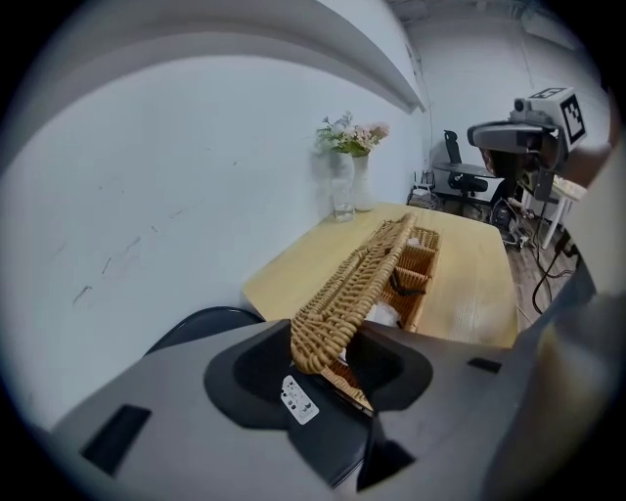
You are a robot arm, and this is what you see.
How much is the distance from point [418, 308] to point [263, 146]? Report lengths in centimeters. Straight line: 47.3 centimeters.
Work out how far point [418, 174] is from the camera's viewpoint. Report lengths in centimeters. Point [418, 174] sits about 165.7 centimeters away.
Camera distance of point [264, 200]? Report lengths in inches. That's 14.7 inches.
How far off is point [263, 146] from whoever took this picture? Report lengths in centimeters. Close to 32.6 centimeters.
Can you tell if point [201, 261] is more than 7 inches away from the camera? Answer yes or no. yes
